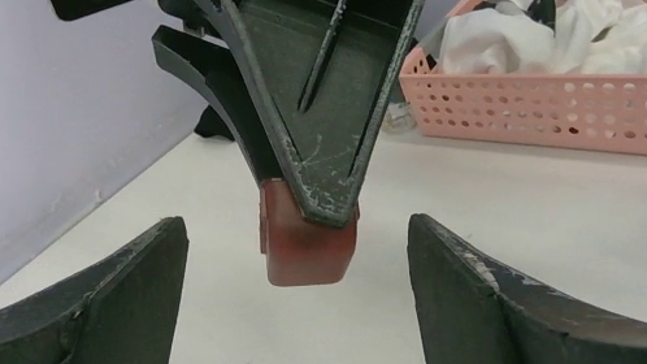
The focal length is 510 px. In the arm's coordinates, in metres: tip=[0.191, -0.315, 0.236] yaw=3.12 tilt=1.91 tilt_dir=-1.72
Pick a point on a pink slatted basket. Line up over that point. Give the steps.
Pink slatted basket: pixel (641, 115)
Spot straight below the gripper: (296, 225)
Offset right in the picture ≈ 0.241 m
Offset up in the picture ≈ 0.256 m
Picture right, in the arm's axes = (cos(yaw), sin(yaw)) = (cos(3.12), sin(3.12)) = (-1.000, 0.022)
Picture up, in the arm's axes = (-sin(yaw), cos(yaw)) = (-0.022, -1.000)
Move = offset right · picture right + offset up · picture up = 0.241 · (-1.000, 0.022) + 0.256 · (-0.022, -1.000) = (-0.247, -0.251) m
Goal = tip + move = (0.191, -0.315) + (-0.247, -0.251) = (-0.056, -0.566) m
Distance to move = √((-0.247)² + (-0.251)²) = 0.352 m
Lined up already (within 0.02 m)? 0.352 ≥ 0.02, so no
